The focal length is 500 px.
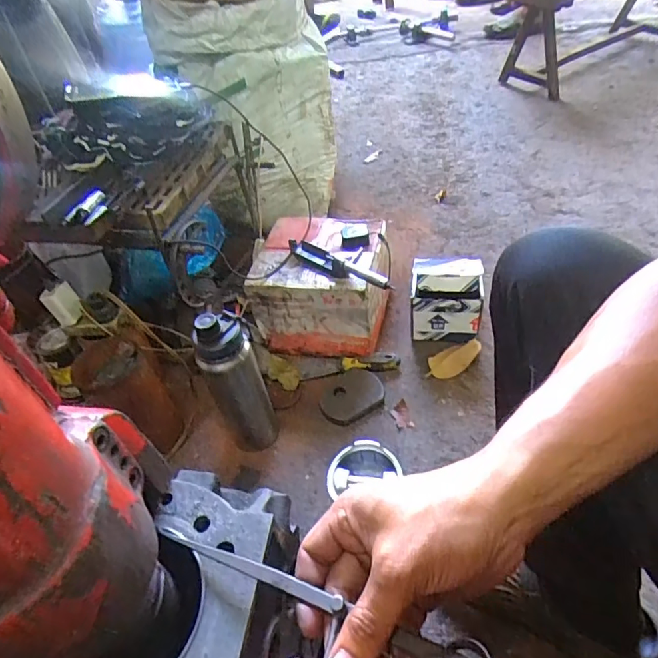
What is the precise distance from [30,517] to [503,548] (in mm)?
221

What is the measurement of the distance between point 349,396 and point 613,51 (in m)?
1.603

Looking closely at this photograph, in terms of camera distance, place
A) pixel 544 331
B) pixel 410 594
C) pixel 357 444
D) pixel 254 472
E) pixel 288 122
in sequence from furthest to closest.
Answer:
pixel 288 122, pixel 254 472, pixel 357 444, pixel 544 331, pixel 410 594

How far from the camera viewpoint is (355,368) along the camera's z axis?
2.954 feet

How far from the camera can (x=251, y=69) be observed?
1027 mm

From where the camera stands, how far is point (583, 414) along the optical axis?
0.281m

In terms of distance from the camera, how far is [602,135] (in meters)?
1.356

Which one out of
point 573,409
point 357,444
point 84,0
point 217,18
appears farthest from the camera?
point 84,0

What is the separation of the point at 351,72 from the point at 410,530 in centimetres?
205.4

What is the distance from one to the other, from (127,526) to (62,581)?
0.040 meters

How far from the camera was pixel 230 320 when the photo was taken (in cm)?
68.5

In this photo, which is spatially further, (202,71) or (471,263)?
(202,71)

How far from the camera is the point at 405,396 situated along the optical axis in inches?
33.68

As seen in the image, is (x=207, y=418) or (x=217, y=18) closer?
(x=207, y=418)

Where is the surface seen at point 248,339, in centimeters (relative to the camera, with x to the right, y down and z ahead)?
(-11.5, 1.6, 71.6)

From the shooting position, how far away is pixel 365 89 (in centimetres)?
184.6

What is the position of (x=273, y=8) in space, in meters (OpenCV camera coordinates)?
(-0.109, -0.630, 0.981)

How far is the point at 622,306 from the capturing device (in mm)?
329

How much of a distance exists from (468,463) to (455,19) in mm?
2533

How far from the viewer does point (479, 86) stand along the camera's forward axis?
169.9 cm

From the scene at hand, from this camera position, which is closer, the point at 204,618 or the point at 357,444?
the point at 204,618

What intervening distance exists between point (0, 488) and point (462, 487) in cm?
20.7

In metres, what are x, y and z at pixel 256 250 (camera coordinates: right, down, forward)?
(-0.136, -0.148, 0.938)
